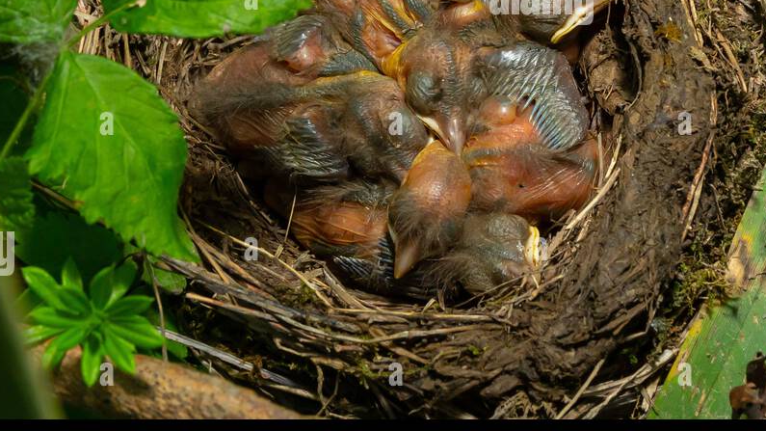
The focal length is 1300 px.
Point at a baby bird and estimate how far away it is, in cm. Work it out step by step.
Pixel: (310, 114)
Endpoints: (198, 89), (428, 139)
Apparent size = √((428 - 198)² + (139 - 89)²) = 235 px
Physical size ≈ 5.6 cm
Distance = focal length × physical size / apparent size = 1300 × 5.6 / 235 = 31.0 cm
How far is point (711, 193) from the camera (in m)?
0.279
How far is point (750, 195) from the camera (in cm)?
28.2
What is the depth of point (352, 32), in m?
0.334
